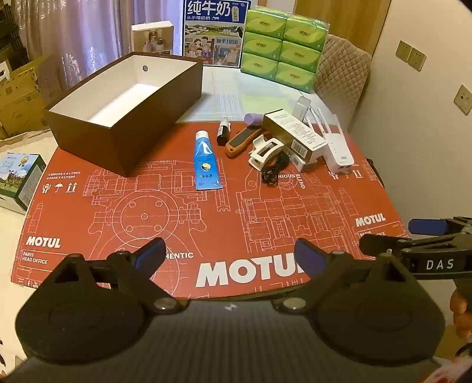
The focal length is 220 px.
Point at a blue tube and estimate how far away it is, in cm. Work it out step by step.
Location: (204, 162)
Opposite edges: (194, 163), (215, 158)
Apparent size = √((215 - 194)² + (163 - 158)²) = 22 px
Physical size ≈ 4.3 cm
Distance = focal length × physical size / apparent size = 220 × 4.3 / 22 = 43.0 cm
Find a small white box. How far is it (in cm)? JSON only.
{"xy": [152, 36], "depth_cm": 54.2}
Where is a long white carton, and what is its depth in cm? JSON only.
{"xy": [295, 136], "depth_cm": 41.6}
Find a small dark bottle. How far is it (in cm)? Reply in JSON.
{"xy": [223, 134], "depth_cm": 45.8}
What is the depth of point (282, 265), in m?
0.31
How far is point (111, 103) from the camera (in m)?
0.54
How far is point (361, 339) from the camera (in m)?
0.04
